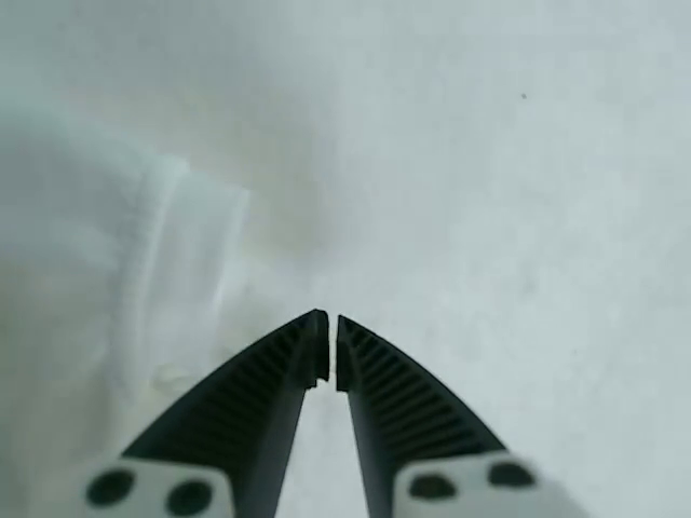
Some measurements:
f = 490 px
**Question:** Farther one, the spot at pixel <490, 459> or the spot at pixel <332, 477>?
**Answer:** The spot at pixel <332, 477>.

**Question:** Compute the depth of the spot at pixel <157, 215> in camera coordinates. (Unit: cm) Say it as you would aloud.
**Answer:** Fourteen centimetres.

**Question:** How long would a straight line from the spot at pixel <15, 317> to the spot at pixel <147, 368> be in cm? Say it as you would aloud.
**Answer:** Four centimetres.

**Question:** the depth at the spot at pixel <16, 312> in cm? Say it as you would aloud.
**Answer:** Fourteen centimetres.

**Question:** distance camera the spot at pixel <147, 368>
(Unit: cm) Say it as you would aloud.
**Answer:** Fourteen centimetres.

